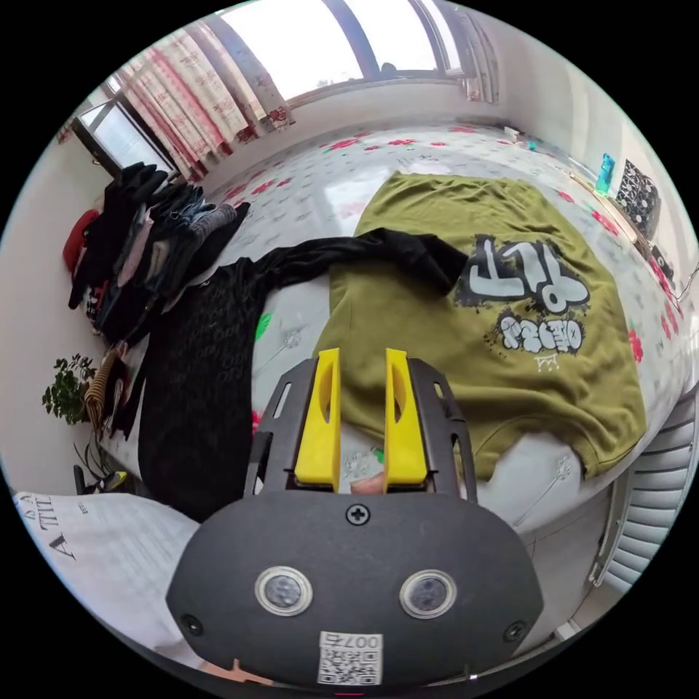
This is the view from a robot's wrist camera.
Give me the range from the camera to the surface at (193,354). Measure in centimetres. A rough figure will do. The surface at (193,354) is at a depth of 46 centimetres.
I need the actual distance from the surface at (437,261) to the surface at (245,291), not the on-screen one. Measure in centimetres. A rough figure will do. The direct distance between the surface at (437,261) and the surface at (245,291) works out to 45 centimetres.
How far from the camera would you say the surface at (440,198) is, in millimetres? The camera is separated from the surface at (440,198) by 426 millimetres.
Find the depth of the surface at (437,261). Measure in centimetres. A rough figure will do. In camera coordinates, the surface at (437,261) has a depth of 30 centimetres.
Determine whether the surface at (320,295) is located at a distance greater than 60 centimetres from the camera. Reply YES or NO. NO
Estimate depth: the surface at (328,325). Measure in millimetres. From the viewpoint of this photo, the surface at (328,325) is 327 millimetres away.
